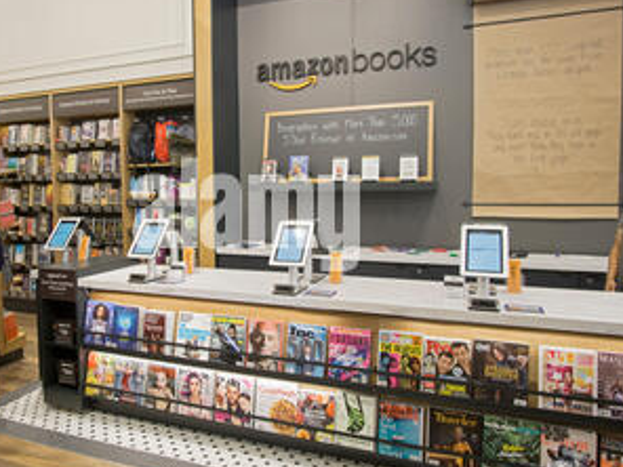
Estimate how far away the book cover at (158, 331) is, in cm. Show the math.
Opposite edges: (157, 310), (157, 354)
Real size: about 27.4 cm
Size in pixels = 354 - 310 = 44 px
Focal length: about 510 px
Depth = focal length * real size / size in pixels = 510 * 27.4 / 44 = 317.6 cm
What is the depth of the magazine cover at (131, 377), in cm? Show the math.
Opposite edges: (129, 357), (129, 402)
Real size: about 28.4 cm
Size in pixels = 402 - 357 = 45 px
Depth = focal length * real size / size in pixels = 510 * 28.4 / 45 = 321.9 cm
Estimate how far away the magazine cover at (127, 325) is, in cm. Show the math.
Opposite edges: (126, 305), (123, 349)
Real size: about 27.9 cm
Size in pixels = sqrt((126 - 123)^2 + (349 - 305)^2) = 44 px
Depth = focal length * real size / size in pixels = 510 * 27.9 / 44 = 323.4 cm
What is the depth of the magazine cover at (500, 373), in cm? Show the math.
Opposite edges: (500, 341), (500, 405)
Real size: about 29.2 cm
Size in pixels = 405 - 341 = 64 px
Depth = focal length * real size / size in pixels = 510 * 29.2 / 64 = 232.7 cm
